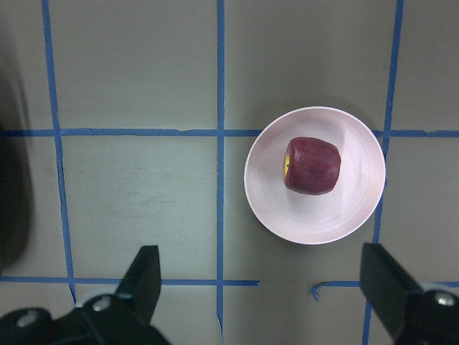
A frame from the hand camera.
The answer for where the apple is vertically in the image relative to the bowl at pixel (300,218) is up.
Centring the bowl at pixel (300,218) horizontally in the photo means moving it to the left.
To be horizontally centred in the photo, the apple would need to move left.
